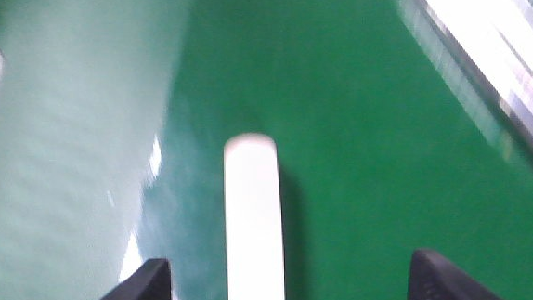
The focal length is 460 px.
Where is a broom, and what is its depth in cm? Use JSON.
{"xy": [252, 244], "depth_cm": 31.6}
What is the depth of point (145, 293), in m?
0.10
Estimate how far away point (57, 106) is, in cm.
40.2
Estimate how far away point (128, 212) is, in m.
0.38
